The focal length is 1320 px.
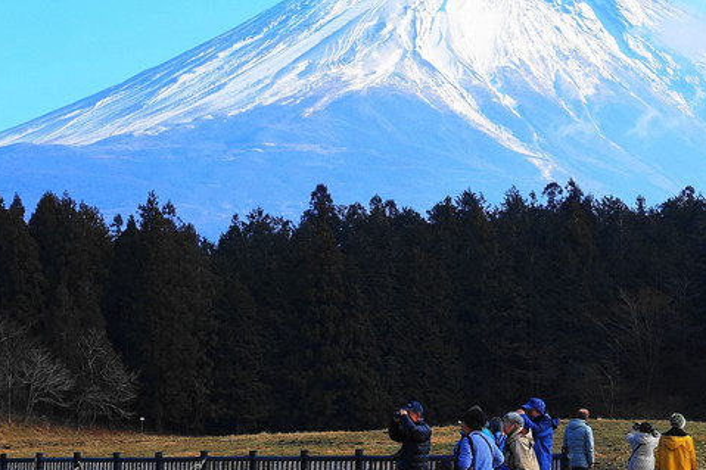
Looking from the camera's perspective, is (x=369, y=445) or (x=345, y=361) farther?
(x=345, y=361)

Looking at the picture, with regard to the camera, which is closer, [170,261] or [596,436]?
[596,436]

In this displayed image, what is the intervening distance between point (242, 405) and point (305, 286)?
7.65 metres

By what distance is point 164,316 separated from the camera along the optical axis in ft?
249

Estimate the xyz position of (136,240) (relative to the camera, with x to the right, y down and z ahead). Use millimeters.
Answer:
(-12700, 324, 79654)

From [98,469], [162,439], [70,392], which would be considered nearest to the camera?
[98,469]

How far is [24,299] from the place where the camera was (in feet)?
252

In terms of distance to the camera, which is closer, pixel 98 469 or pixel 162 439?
pixel 98 469

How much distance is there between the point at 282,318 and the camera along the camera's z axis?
7856 cm

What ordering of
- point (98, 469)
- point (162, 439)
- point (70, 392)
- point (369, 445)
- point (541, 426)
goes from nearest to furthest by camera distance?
point (541, 426) < point (98, 469) < point (369, 445) < point (162, 439) < point (70, 392)

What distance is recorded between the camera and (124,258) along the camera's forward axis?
79.9 m

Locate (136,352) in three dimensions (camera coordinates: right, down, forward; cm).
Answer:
(-1213, 663, 7634)

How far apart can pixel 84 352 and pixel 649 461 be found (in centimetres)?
5592

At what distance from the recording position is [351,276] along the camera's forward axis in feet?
260

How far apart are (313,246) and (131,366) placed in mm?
12241

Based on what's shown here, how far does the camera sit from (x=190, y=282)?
7858cm

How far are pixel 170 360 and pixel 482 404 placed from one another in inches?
736

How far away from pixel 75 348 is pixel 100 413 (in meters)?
3.79

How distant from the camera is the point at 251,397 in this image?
76.0 meters

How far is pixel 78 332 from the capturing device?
75.1m

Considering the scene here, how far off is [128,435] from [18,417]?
19.4ft

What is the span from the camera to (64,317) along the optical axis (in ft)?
249

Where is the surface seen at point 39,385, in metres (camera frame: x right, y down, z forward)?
(-15.51, 7.45, 67.84)
